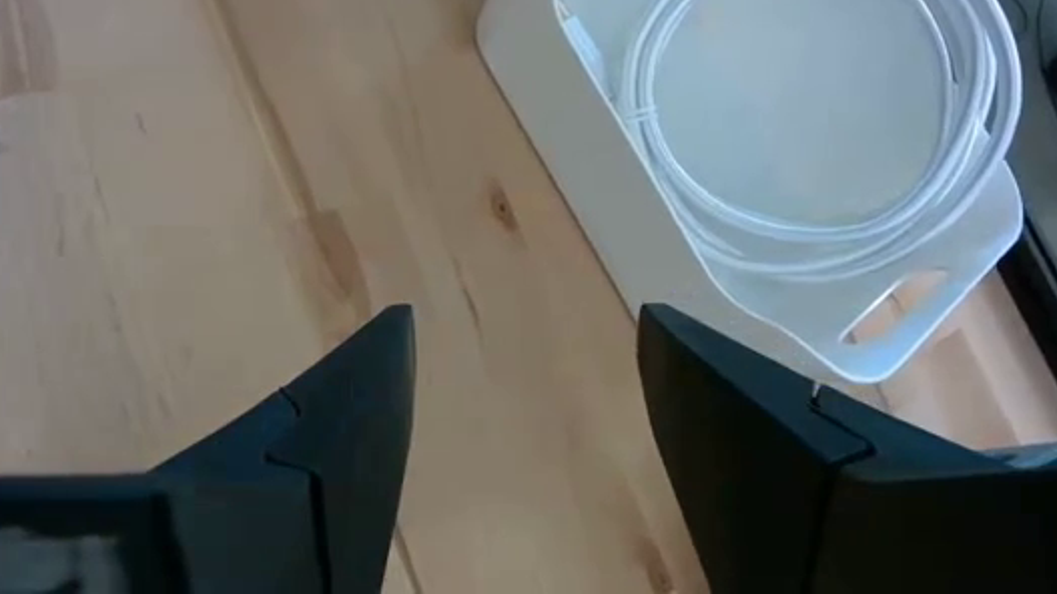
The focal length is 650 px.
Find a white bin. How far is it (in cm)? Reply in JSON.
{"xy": [805, 95], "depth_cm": 29.8}
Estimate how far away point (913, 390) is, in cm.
31.4
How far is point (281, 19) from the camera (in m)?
0.24
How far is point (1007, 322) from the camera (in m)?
0.35
